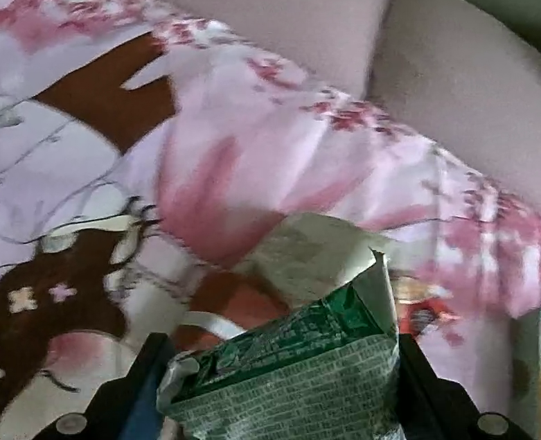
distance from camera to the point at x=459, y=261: 11.6 inches
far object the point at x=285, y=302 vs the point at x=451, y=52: The point at x=451, y=52
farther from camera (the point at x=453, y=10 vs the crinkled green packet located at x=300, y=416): The point at x=453, y=10
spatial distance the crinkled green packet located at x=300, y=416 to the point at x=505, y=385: 9.1 inches
